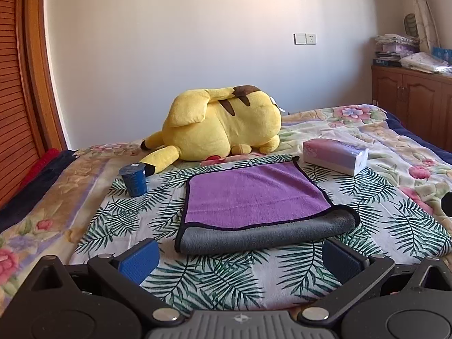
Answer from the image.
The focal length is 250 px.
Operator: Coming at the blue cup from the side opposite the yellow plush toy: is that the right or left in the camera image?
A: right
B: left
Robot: B
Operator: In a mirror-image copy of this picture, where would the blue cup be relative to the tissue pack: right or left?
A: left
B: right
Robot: B
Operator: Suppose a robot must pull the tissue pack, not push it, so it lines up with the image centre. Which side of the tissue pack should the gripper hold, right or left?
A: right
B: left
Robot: B
